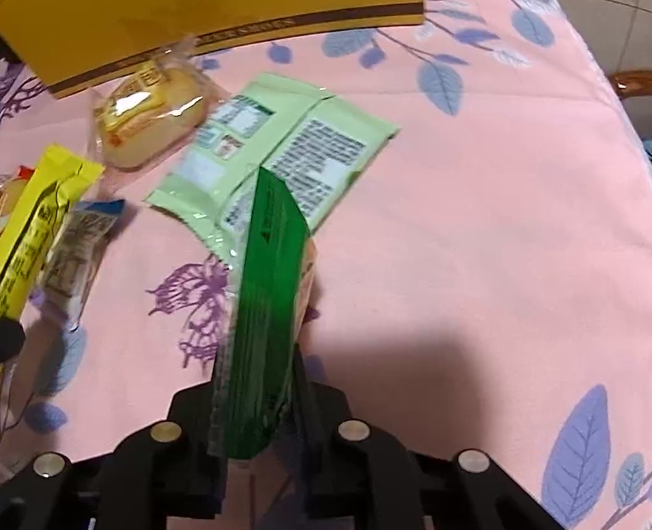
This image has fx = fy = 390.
How far away from the viewer does the spot at (161, 232) sit? No need to be exact. Answer: The camera is 19 centimetres from the spot at (161, 232).
I'd like the distance from the camera to the spot at (328, 215). No need to be exact. Answer: About 18 centimetres.
how far between the spot at (355, 306) and the spot at (298, 387)
No need to be exact. Answer: Just about 7 centimetres.
